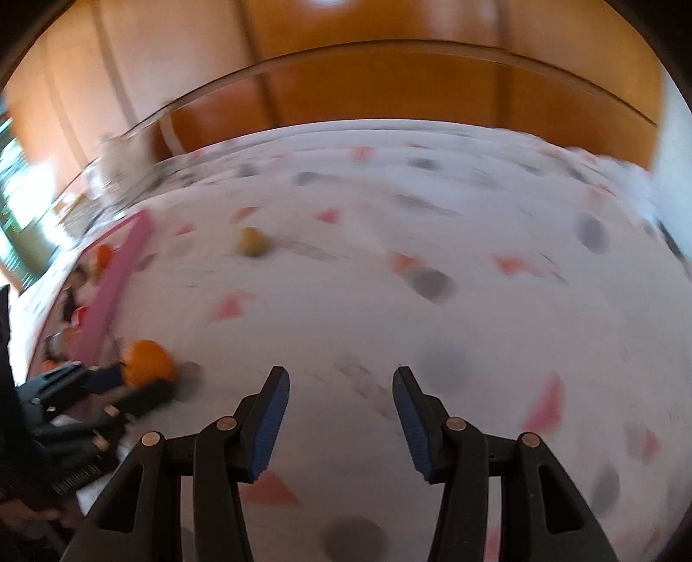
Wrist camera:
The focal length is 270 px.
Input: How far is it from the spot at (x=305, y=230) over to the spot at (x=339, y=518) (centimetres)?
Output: 22.0cm.
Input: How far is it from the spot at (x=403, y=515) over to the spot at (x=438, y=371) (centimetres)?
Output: 8.0cm.
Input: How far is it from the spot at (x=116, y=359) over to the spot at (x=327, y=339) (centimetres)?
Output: 19.6cm.
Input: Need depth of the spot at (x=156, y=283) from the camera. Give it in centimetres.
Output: 22.4cm.
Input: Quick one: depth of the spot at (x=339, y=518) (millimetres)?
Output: 94mm.
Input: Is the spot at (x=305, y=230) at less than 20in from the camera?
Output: Yes.
